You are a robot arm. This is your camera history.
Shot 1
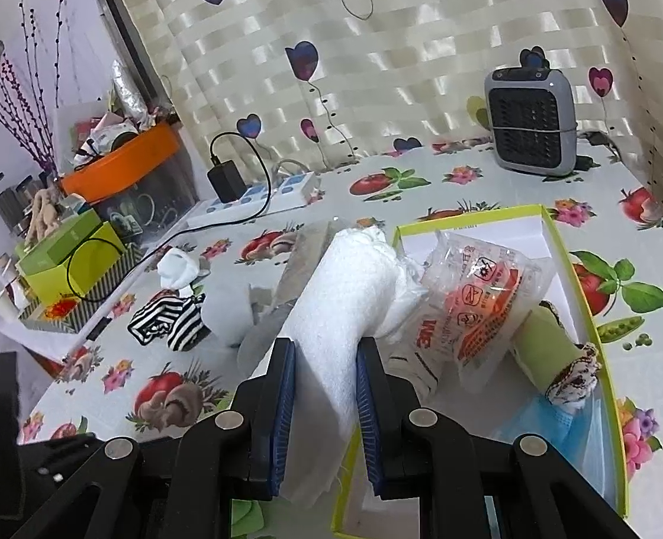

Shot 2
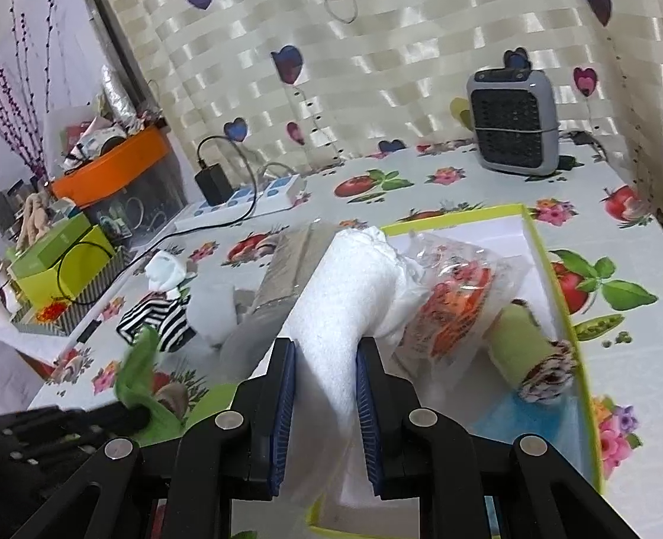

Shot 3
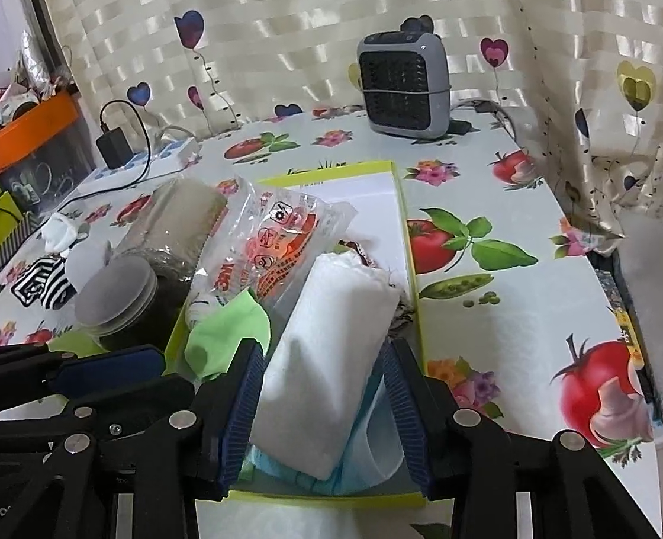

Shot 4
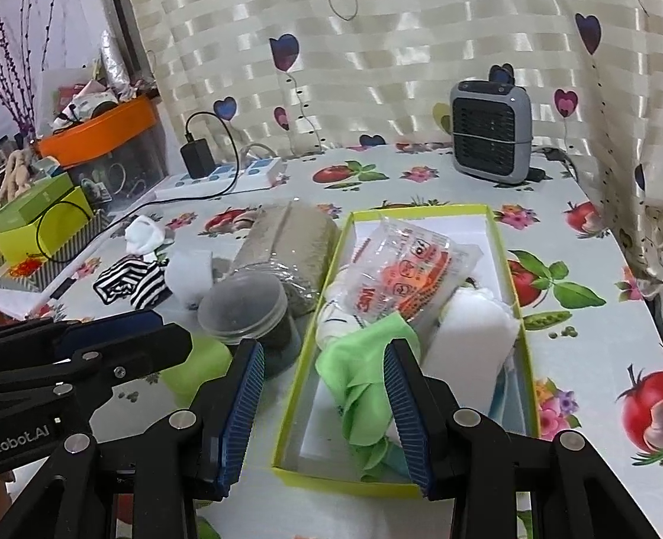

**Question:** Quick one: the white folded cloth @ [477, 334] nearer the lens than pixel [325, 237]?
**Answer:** yes

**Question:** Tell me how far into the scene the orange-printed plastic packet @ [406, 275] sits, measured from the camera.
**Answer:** 23.5 cm

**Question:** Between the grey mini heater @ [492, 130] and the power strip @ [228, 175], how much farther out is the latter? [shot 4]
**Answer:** 19.7 cm

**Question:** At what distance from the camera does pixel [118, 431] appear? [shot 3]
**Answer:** 10.5 cm

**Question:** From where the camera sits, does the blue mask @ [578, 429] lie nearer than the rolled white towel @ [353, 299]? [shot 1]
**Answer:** no

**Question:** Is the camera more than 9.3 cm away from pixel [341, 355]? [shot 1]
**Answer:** yes

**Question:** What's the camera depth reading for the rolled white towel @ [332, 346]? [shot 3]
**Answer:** 15.8 cm

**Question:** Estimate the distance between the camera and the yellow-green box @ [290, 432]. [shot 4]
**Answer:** 21.5 cm

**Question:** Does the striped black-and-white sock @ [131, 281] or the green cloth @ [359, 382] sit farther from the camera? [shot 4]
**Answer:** the striped black-and-white sock

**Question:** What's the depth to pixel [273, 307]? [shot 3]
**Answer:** 19.0 cm

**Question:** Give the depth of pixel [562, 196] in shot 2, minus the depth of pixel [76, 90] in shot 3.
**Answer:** -22.1 cm

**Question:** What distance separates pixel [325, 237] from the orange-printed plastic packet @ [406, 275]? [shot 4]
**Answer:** 12.6 cm

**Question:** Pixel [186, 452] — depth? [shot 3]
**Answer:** 7.1 cm

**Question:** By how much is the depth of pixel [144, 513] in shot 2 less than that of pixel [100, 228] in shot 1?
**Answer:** 54.9 cm

